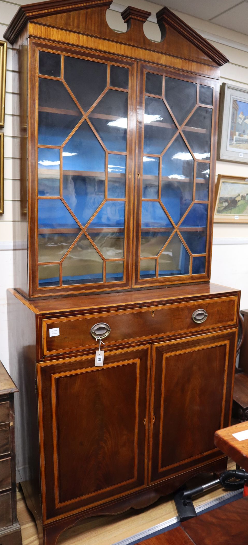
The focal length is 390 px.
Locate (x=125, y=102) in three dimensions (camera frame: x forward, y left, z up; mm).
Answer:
(2028, -10, 886)

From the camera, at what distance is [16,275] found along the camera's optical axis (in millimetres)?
2170

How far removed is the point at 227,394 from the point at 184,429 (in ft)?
1.20

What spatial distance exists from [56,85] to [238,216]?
183 centimetres

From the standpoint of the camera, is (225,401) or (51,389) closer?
(51,389)

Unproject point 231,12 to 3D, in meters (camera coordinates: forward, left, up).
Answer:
(2.56, -0.71, 1.71)

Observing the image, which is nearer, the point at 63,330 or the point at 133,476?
the point at 63,330

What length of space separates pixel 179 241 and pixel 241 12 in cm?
160

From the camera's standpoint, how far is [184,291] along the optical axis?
7.30ft

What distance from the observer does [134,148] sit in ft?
6.83

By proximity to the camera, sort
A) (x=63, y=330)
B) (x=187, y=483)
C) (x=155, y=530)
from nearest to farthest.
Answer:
(x=63, y=330) → (x=155, y=530) → (x=187, y=483)

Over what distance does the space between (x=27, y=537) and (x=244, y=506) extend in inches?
47.3

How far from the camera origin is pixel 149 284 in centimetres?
223

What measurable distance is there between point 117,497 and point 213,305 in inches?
45.2

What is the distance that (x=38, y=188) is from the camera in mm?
1858

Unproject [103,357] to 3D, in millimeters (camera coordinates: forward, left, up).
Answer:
(1870, 98, -411)

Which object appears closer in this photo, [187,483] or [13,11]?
[13,11]

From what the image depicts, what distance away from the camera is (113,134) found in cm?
202

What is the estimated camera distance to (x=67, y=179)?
193 cm

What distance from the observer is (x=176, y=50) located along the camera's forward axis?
2165mm

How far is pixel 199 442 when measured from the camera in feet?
7.55

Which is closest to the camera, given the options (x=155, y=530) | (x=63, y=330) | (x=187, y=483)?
(x=63, y=330)

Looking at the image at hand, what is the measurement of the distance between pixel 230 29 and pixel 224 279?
72.4 inches
